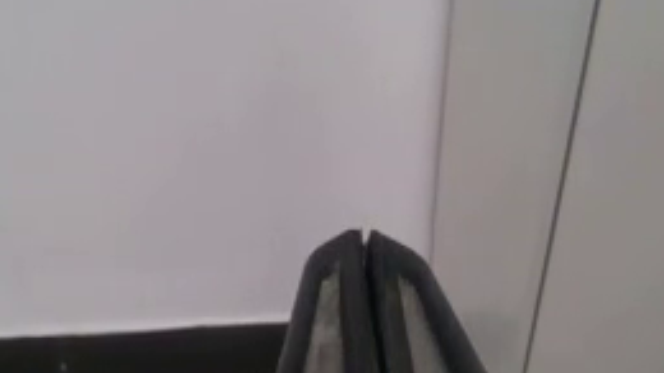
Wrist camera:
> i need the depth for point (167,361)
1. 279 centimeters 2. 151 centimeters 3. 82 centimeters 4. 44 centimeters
3
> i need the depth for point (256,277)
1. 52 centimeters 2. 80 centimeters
2
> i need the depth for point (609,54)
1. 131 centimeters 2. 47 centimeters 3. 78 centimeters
2
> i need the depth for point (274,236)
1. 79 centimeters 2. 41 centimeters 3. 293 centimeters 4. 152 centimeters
1
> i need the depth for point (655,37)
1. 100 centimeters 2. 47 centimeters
2
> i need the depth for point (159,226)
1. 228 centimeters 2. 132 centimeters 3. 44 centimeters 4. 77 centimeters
4
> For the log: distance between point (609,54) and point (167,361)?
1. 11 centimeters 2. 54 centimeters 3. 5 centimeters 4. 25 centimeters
2
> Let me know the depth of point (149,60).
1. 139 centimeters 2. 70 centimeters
2
